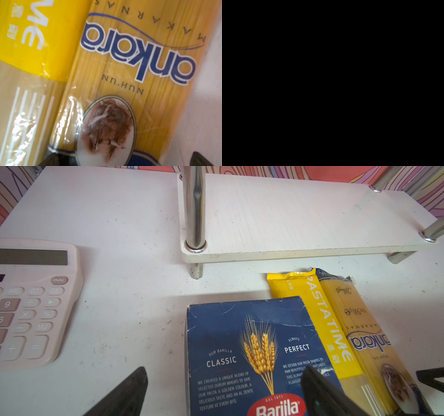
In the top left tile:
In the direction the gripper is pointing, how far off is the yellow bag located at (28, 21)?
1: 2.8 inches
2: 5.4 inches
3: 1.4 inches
3
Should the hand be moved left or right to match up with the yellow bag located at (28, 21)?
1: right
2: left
2
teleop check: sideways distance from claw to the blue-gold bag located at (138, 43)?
right by 0.4 inches
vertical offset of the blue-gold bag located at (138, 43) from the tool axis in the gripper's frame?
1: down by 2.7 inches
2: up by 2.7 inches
2
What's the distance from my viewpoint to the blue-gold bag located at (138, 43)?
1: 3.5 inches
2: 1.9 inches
1
